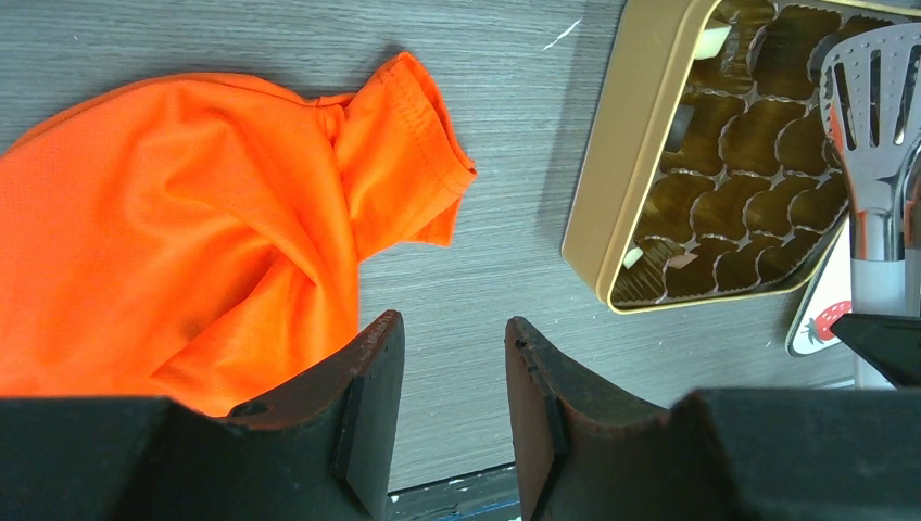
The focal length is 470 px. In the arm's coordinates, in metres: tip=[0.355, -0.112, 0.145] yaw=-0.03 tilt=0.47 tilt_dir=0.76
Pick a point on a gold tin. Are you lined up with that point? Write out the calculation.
Gold tin: at (727, 205)
Spot straight below the gripper: (383, 195)
Offset right in the image: about 0.195 m
Offset up in the image: about -0.019 m
Image right, in the arm's axes = (cos(yaw), sin(yaw)) = (cos(-0.03), sin(-0.03)) = (1.000, -0.030)
Image up, in the arm's axes = (-sin(yaw), cos(yaw)) = (0.030, 1.000)
Move = offset right * image right + offset up * image up = 0.195 * (1.000, -0.030) + (-0.019) * (0.030, 1.000) = (0.194, -0.025) m
Target = tip + move = (0.355, -0.112) + (0.194, -0.025) = (0.549, -0.137) m
Distance to move = sqrt(0.194^2 + (-0.025)^2) = 0.196 m
Lined up (within 0.02 m)? 0.196 >= 0.02, so no
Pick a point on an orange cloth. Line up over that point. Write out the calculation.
Orange cloth: at (205, 192)
Spot straight below the gripper: (383, 195)
Offset right in the image: about -0.078 m
Offset up in the image: about 0.013 m
Image right, in the arm's axes = (cos(yaw), sin(yaw)) = (cos(-0.03), sin(-0.03)) = (1.000, -0.030)
Image up, in the arm's axes = (-sin(yaw), cos(yaw)) = (0.030, 1.000)
Move = offset right * image right + offset up * image up = -0.078 * (1.000, -0.030) + 0.013 * (0.030, 1.000) = (-0.078, 0.015) m
Target = tip + move = (0.355, -0.112) + (-0.078, 0.015) = (0.277, -0.097) m
Distance to move = sqrt((-0.078)^2 + 0.015^2) = 0.079 m
Lined up before the move (within 0.02 m)? 0.079 >= 0.02, so no
